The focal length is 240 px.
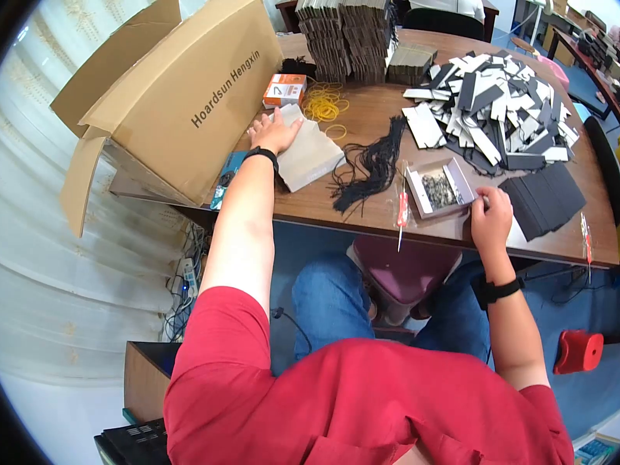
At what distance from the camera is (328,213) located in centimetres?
44.1

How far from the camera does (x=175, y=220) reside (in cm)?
124.4

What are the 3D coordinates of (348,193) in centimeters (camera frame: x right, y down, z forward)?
(7.1, -7.4, 44.5)

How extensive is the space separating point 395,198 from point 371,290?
1.531ft

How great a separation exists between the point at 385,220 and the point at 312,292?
0.770ft

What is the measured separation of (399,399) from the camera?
179 mm

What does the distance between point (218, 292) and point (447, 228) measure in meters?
0.37

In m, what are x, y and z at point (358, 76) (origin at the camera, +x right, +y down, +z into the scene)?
(0.124, -0.431, 0.548)

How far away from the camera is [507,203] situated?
29.7 cm

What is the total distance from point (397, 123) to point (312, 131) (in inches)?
7.66

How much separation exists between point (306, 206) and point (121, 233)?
3.164 ft

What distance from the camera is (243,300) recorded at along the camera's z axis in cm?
21.9

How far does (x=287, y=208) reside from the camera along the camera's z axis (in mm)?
472

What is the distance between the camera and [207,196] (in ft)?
1.76

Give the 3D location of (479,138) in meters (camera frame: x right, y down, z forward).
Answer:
(0.347, -0.194, 0.375)

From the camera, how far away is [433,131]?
16.90 inches

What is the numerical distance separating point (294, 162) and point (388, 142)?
0.20 metres

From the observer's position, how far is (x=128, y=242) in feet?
2.88
